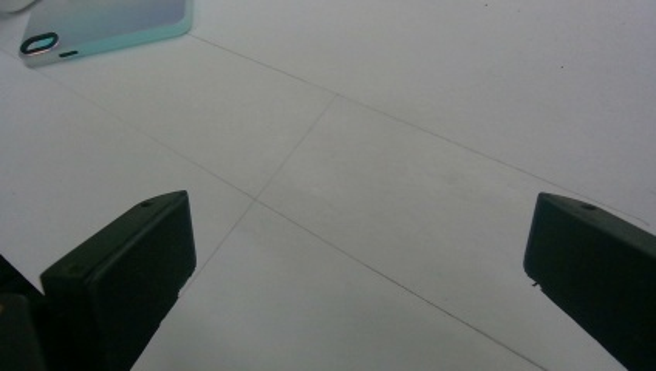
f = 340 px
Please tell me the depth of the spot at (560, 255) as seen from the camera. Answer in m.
0.081 metres or so.
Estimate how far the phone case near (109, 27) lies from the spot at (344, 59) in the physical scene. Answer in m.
Straight line: 0.205 metres.
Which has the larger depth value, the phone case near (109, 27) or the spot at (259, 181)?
The phone case near (109, 27), it's more distant.
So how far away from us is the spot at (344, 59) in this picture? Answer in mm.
Looks like 245 millimetres.
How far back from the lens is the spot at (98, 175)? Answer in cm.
Roughly 22.2 centimetres from the viewpoint.
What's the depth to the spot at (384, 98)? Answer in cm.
It's roughly 22.4 centimetres from the lens.
